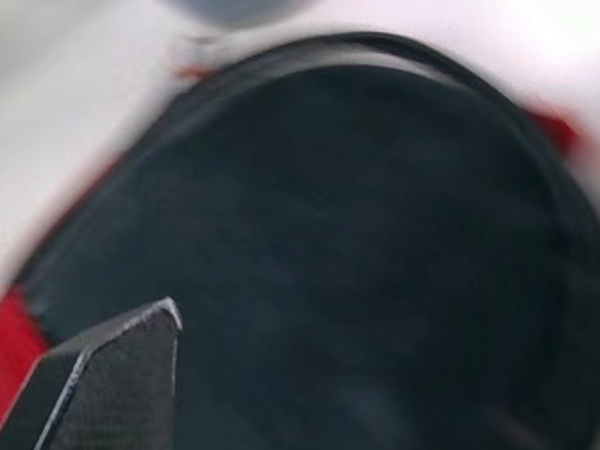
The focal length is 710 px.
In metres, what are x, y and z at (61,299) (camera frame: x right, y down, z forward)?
(-0.072, 0.023, 0.216)

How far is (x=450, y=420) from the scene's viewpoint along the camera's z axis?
0.583 ft

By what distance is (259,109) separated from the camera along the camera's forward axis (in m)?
0.238

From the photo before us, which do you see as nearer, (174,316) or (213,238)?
(174,316)

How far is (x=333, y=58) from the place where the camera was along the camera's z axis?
0.243 meters

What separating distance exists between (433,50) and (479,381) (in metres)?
0.118

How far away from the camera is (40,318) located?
213mm

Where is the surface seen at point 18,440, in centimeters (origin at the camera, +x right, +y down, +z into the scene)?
(-2.7, 2.1, 6.8)

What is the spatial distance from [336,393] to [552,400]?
5.6 cm

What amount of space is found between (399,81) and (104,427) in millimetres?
177

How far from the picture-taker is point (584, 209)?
0.199m

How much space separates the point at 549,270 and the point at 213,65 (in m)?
0.151

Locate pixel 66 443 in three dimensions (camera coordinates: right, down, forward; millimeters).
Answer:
(-23, 22, 70)

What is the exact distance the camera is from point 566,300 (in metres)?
0.186

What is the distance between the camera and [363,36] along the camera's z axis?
0.253m

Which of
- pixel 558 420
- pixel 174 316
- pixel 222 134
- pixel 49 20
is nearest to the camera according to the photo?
pixel 174 316

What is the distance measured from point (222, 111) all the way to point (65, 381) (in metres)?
0.174

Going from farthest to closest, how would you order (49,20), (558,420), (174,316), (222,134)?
(49,20) → (222,134) → (558,420) → (174,316)

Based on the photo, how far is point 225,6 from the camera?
287 millimetres

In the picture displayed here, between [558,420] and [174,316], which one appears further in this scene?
[558,420]

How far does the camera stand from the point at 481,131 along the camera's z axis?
0.216 meters

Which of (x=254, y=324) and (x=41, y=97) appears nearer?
(x=254, y=324)

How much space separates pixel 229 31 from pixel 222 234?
10.1cm
